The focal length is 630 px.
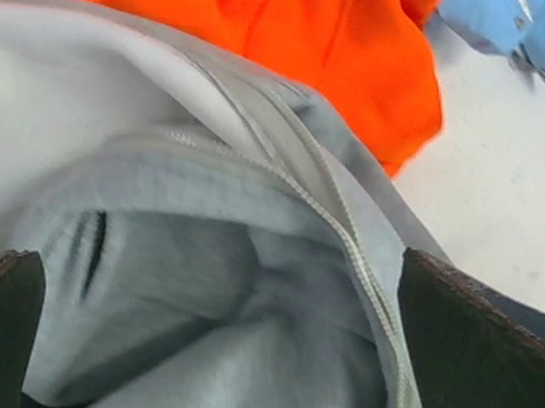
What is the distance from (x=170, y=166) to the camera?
233mm

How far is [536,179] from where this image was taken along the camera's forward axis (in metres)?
0.655

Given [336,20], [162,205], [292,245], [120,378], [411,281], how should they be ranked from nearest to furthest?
[411,281], [162,205], [292,245], [120,378], [336,20]

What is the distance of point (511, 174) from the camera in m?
0.638

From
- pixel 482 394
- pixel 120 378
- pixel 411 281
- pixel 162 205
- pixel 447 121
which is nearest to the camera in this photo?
pixel 482 394

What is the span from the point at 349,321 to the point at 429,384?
14.1 cm

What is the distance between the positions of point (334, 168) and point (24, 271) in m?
0.142

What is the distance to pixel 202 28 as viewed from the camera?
0.461 metres

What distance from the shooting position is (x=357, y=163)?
438 mm

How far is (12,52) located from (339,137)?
221 millimetres

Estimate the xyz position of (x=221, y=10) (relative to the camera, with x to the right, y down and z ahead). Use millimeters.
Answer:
(-39, -147, 475)

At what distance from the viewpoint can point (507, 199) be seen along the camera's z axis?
62.9cm

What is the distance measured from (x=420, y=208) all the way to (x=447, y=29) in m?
0.184

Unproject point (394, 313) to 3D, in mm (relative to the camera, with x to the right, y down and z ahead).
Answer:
(44, 40, 237)

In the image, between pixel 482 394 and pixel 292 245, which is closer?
pixel 482 394

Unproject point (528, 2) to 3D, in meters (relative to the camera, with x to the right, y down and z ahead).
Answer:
(0.235, -0.187, 0.599)

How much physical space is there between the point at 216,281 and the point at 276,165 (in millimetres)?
81

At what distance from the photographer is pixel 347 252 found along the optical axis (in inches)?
9.19

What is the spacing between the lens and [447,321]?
0.119 metres

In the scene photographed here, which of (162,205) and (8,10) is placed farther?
(8,10)

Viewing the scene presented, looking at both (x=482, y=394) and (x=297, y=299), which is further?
(x=297, y=299)

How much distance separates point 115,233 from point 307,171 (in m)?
0.084

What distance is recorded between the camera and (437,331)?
0.125 metres
